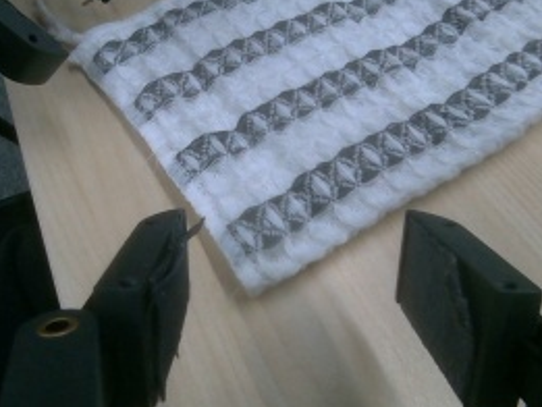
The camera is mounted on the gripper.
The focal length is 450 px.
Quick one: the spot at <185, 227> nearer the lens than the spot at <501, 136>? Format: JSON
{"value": true}
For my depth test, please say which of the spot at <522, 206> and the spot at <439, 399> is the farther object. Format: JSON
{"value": "spot at <522, 206>"}
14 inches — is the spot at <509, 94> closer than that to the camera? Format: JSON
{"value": true}
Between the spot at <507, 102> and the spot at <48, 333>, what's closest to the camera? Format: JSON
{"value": "spot at <48, 333>"}
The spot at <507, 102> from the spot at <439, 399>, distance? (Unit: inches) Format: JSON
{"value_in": 4.3}
